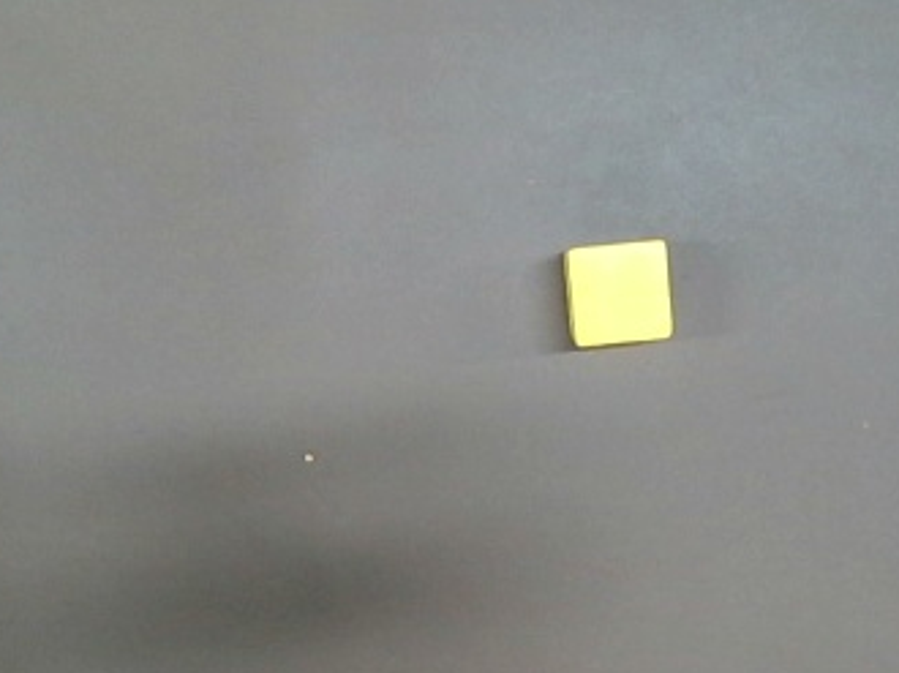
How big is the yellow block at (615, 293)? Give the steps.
True size ≈ 5.0 cm
Edge pixels: (567, 298), (667, 288)
Size in pixels = sqrt((667 - 567)^2 + (298 - 288)^2) = 100 px
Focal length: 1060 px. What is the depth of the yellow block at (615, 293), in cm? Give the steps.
Depth = focal length * true size / size in pixels = 1060 * 5.0 / 100 = 53.0 cm
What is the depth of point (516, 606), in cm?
60.3
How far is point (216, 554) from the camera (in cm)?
60.5
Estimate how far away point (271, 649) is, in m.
0.613
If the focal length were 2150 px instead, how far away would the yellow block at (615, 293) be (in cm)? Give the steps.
Depth = focal length * true size / size in pixels = 2150 * 5.0 / 100 = 107.5 cm
